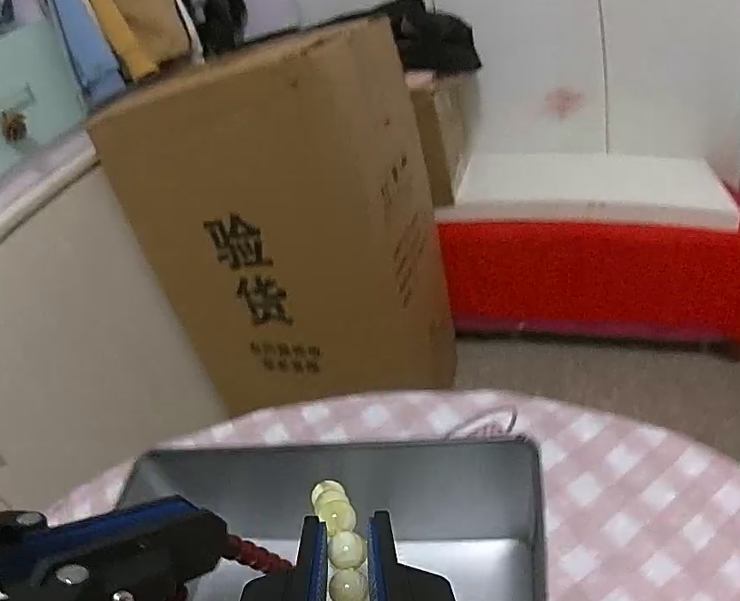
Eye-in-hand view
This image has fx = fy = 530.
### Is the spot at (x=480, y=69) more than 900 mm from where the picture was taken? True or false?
true

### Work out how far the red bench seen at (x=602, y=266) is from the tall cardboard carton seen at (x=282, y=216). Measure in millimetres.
Just about 691 mm.

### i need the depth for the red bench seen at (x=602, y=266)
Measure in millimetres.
Its depth is about 1071 mm.

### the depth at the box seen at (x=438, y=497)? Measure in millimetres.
That's 174 mm.

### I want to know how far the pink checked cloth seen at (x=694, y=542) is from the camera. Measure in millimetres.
Somewhere near 166 mm.

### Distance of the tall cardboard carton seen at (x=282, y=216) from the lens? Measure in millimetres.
The tall cardboard carton seen at (x=282, y=216) sits about 785 mm away.

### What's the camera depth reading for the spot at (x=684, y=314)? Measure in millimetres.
Roughly 1067 mm.

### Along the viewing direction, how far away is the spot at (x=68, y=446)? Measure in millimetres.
About 750 mm.

